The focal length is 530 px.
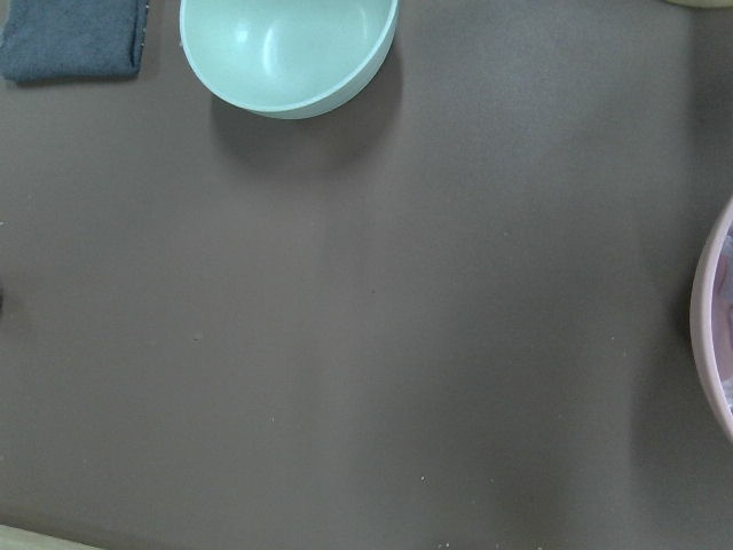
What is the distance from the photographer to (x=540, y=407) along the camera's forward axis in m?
0.303

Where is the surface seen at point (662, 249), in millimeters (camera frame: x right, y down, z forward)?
(164, -13, 295)

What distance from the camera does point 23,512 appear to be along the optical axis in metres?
0.378

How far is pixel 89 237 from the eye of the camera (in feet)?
1.270

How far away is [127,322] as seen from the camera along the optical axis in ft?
1.222

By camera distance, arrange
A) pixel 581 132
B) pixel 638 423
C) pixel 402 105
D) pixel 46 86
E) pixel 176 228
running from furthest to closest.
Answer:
1. pixel 46 86
2. pixel 176 228
3. pixel 402 105
4. pixel 581 132
5. pixel 638 423

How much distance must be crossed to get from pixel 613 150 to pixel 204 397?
298 millimetres

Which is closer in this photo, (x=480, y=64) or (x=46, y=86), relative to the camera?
(x=480, y=64)

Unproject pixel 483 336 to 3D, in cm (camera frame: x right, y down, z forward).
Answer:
(6.9, 3.7, 31.4)

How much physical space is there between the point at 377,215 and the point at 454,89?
0.092 m

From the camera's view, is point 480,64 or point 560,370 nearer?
point 560,370

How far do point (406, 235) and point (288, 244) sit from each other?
0.079m

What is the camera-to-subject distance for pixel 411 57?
1.121ft

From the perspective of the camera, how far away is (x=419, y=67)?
340 mm

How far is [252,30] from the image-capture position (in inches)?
14.03

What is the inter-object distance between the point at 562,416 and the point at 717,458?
0.079 m

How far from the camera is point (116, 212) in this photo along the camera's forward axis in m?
0.384

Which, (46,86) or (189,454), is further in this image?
(46,86)

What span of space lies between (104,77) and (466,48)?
268mm

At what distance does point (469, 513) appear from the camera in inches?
12.08

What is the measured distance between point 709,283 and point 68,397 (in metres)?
0.396

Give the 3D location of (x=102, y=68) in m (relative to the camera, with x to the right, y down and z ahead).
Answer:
(-0.193, -0.150, 0.385)

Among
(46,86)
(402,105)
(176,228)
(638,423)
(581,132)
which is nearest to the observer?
(638,423)
